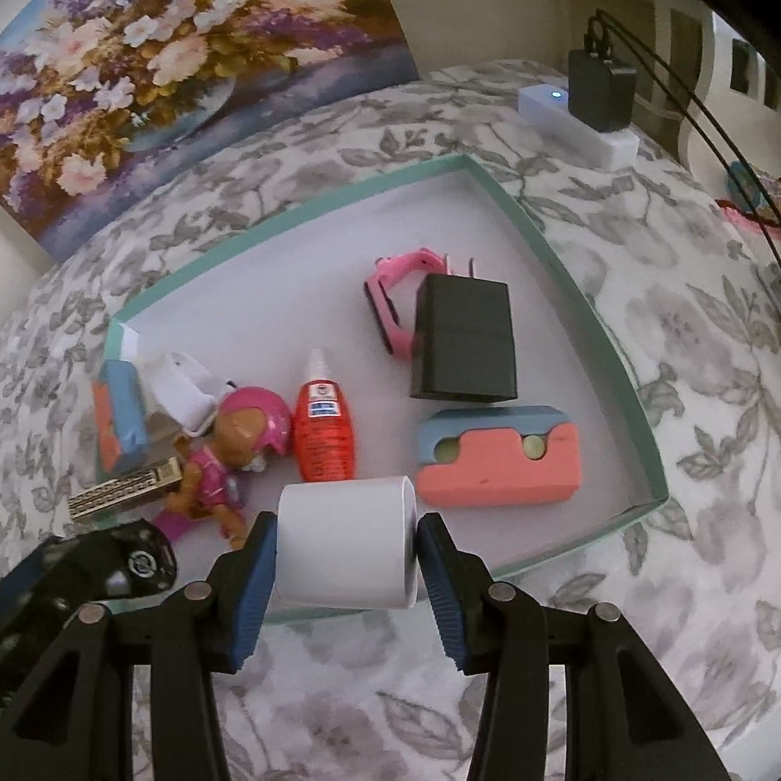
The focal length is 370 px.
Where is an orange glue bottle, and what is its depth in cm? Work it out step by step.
Pixel: (324, 430)
Opposite edges: (292, 419), (350, 414)
Apparent size = √((350 - 292)² + (419 - 414)²) = 58 px
Real size ≈ 2.7 cm
Distance = focal length · real size / apparent size = 370 · 2.7 / 58 = 17.2 cm
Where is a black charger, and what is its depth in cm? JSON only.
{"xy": [465, 337], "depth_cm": 13.8}
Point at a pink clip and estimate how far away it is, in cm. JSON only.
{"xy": [384, 307], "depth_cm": 17.6}
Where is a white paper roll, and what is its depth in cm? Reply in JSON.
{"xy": [346, 556], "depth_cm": 10.5}
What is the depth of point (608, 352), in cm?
13.5
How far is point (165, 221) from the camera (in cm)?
32.4
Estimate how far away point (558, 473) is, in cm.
12.8
